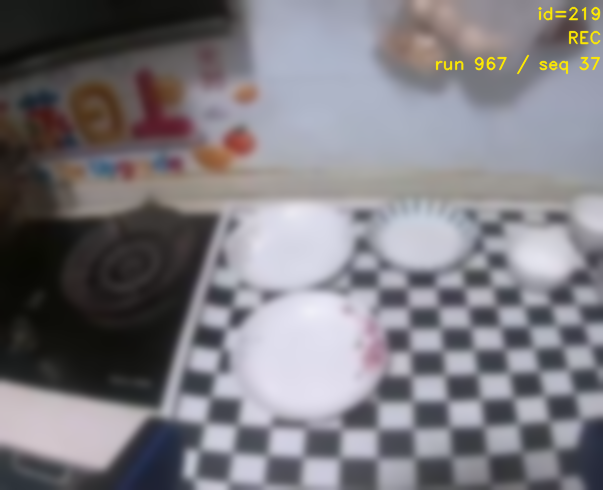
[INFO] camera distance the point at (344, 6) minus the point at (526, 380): 0.106 meters
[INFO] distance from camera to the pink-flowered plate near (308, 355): 0.628 meters
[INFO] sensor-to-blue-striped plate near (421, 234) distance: 0.779 meters
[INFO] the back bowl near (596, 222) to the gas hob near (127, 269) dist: 0.787 meters
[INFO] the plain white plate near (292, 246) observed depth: 0.797 meters
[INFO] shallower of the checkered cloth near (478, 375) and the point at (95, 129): the checkered cloth near (478, 375)
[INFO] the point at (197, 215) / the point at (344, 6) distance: 0.448 meters
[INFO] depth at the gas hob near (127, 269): 0.773 meters
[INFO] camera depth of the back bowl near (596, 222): 0.673 meters
